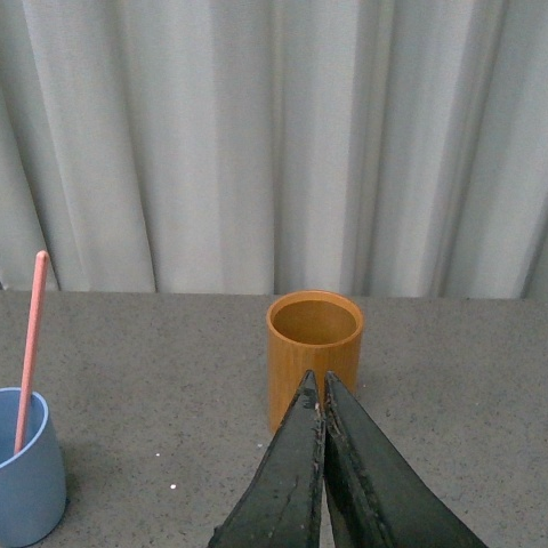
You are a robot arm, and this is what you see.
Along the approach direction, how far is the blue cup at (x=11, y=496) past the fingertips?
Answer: 4.5 in.
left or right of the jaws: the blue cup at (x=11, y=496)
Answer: Left.
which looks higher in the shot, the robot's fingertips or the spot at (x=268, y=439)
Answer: The robot's fingertips.
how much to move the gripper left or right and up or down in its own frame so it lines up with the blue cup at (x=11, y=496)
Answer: Left: 7.2 in and down: 8.3 in.
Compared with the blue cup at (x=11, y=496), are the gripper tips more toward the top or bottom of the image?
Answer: Top.
